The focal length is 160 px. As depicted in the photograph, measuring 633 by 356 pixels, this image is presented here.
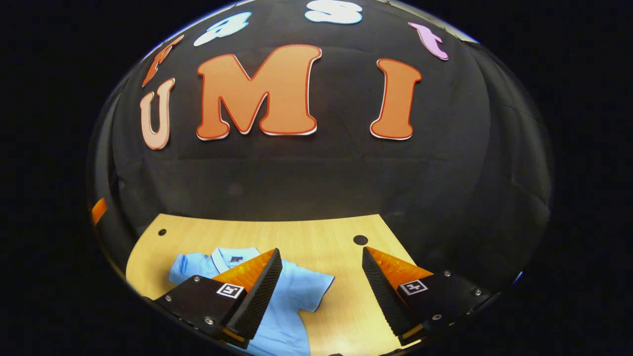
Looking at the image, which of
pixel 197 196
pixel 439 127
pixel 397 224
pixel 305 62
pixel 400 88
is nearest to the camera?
pixel 305 62

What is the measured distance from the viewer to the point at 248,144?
1.317 ft

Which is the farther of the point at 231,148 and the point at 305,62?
the point at 231,148

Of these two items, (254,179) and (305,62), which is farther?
(254,179)

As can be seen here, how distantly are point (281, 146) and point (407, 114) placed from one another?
0.388 meters

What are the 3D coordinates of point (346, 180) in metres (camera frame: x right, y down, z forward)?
(0.095, -0.005, 0.513)

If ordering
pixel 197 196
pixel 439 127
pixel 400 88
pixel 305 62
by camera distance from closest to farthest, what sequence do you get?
pixel 305 62 < pixel 400 88 < pixel 439 127 < pixel 197 196

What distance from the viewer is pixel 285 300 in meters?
0.281

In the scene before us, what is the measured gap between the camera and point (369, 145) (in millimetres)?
439

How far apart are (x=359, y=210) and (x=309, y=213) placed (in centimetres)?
20.2

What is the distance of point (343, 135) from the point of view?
0.414 metres

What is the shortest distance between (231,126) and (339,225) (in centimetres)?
53.9

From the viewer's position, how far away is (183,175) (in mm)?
423

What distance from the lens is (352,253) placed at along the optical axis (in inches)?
17.91

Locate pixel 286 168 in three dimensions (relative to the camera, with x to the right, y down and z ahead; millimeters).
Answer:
(-92, -46, 463)

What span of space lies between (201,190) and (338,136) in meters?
0.526

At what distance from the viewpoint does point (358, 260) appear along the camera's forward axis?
0.424m

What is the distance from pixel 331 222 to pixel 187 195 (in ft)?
2.000

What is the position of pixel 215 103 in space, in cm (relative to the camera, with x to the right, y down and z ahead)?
(-27.3, -23.8, 30.7)

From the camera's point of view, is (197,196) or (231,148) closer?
(231,148)

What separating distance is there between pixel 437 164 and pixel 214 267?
87.5 cm

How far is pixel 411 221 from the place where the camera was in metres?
0.629

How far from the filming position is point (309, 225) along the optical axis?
0.597 meters
